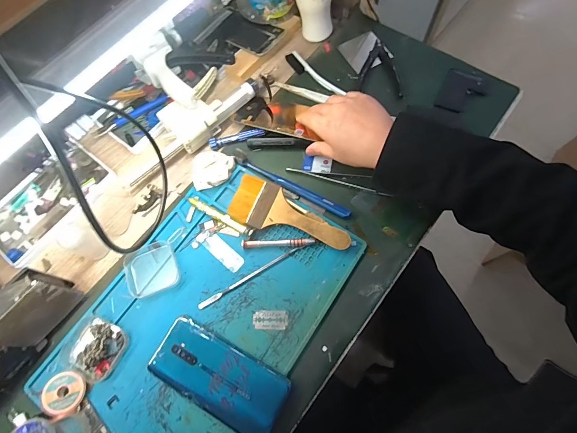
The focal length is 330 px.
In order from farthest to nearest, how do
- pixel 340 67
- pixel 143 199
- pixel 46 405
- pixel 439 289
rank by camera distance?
pixel 439 289 > pixel 340 67 > pixel 143 199 > pixel 46 405

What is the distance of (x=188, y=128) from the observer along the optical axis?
45.9 centimetres

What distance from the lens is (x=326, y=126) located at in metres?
0.396

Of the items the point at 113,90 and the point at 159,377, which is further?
the point at 113,90

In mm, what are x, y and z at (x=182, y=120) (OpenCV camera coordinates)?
(-148, -134, 459)

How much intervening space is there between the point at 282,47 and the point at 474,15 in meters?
1.933

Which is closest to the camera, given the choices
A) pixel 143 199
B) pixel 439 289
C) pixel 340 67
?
pixel 143 199

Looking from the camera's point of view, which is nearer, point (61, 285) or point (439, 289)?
point (61, 285)

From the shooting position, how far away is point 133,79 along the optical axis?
20.40 inches

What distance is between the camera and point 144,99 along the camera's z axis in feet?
1.731

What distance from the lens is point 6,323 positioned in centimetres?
34.5

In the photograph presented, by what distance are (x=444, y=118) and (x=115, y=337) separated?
533mm

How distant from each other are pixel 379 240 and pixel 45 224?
0.461 m

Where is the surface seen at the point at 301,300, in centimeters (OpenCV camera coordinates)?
(1.6, 10.4, 40.5)

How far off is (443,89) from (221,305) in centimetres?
44.8

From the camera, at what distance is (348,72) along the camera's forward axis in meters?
0.524

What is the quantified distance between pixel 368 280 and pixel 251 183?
0.197 meters

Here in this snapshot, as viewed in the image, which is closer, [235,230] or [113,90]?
[235,230]

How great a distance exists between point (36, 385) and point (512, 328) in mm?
1241

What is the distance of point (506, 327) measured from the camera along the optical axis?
1.080 m

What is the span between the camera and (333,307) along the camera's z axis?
0.404 meters

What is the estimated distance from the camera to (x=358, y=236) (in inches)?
16.89

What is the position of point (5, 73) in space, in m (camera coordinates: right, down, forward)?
(-0.114, -0.058, 0.132)
